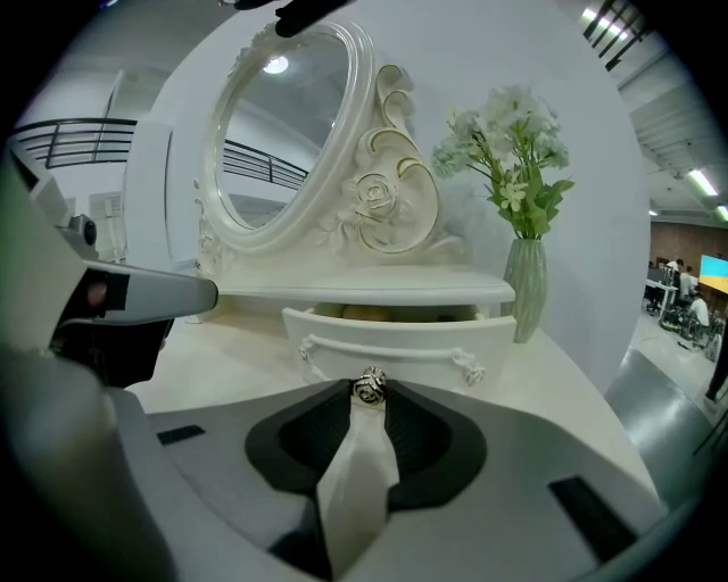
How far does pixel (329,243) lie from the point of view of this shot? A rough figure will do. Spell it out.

two hundred sixty-nine millimetres

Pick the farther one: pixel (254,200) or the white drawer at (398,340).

pixel (254,200)

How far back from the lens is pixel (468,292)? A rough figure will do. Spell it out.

one hundred one millimetres

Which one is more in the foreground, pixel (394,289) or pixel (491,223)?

pixel (394,289)

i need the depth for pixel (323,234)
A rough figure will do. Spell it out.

two hundred sixty-eight millimetres

